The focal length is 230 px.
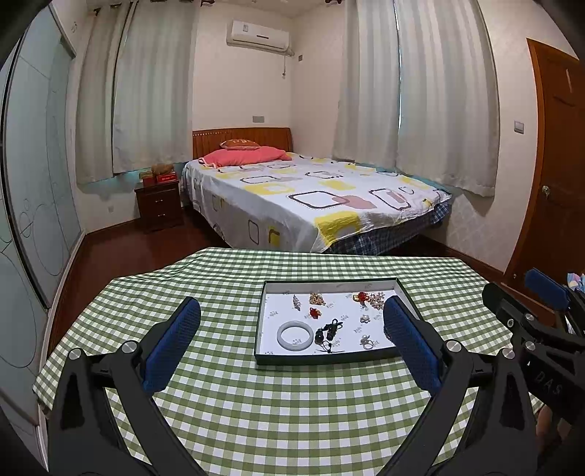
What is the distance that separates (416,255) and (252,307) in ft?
5.090

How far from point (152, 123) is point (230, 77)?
3.666ft

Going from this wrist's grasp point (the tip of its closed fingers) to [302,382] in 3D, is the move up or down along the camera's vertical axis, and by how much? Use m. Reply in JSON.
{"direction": "down", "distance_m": 0.202}

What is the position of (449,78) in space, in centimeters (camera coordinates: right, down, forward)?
(122.2, -123.0, 110.1)

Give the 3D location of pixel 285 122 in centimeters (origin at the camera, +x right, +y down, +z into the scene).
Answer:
(-11.3, -159.7, 287.3)

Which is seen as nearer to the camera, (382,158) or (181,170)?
(382,158)

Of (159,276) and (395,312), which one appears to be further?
(159,276)

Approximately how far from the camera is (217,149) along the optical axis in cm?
225.5

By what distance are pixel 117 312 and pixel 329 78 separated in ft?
9.235

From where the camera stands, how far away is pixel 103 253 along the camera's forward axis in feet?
5.062

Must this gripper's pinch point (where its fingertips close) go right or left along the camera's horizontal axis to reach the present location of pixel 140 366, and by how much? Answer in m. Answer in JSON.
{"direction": "left", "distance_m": 0.056}

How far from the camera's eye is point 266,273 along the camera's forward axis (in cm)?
62.8

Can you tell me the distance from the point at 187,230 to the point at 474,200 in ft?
8.410

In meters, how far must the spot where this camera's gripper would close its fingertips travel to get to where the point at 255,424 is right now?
0.264

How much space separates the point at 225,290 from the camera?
52.4cm

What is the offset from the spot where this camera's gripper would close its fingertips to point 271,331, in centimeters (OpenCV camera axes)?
(-4.2, 15.2, 28.4)

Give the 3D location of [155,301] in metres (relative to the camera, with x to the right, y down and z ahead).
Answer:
(-0.337, 0.158, 0.461)

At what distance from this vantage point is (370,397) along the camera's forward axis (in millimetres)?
276

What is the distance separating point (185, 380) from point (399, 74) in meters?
2.345

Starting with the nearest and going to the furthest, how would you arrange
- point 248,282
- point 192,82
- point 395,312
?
point 395,312
point 248,282
point 192,82

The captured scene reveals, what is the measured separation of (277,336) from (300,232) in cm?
45.2

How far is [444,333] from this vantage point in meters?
0.377

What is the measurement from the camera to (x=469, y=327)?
37.5 centimetres

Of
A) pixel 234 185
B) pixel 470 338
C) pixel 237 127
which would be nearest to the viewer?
pixel 470 338

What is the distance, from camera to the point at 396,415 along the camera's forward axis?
0.237 m

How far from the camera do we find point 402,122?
1.630 metres

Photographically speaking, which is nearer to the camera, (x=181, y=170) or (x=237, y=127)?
(x=181, y=170)
